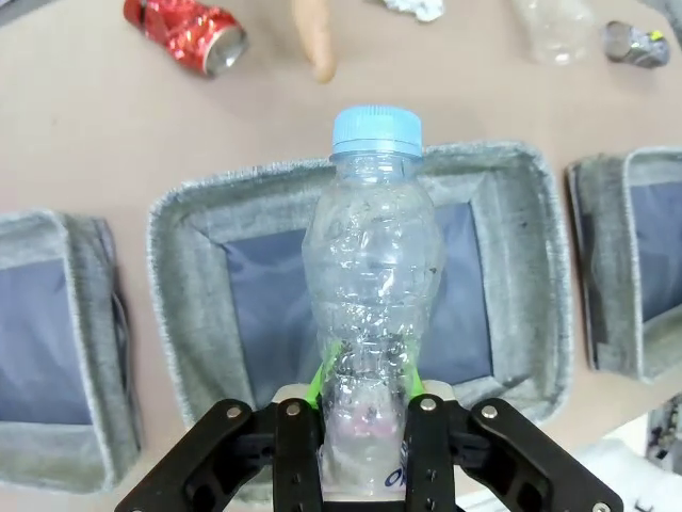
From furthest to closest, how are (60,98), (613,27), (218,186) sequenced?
(613,27), (60,98), (218,186)

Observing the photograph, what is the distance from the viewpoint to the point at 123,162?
0.29 metres

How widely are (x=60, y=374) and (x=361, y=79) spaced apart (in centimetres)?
38.6

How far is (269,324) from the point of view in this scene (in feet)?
0.99

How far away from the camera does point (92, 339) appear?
0.23 metres

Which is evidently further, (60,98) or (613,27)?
(613,27)

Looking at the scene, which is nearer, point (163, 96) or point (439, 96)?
point (163, 96)

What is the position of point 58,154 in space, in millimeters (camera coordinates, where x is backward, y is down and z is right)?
(-281, -101, -269)

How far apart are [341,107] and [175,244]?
0.589 feet

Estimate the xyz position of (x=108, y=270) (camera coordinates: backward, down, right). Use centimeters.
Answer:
(-26.8, 0.7, -18.9)

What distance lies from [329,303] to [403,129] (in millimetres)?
57

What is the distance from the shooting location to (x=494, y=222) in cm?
32.2

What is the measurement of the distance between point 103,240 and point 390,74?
0.29 meters

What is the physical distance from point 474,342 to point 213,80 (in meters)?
0.33

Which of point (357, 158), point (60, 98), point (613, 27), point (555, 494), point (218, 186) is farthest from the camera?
point (613, 27)

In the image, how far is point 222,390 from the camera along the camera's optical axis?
27.7cm

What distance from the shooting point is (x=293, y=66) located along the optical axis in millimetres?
312

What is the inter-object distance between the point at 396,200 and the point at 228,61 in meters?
0.28

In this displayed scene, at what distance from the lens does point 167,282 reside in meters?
0.23

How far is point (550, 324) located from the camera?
28.3cm

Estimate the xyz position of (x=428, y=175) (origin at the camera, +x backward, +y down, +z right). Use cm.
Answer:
(-30.0, -6.9, 6.7)

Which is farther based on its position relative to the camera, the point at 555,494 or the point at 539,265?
the point at 539,265

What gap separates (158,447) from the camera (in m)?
0.29
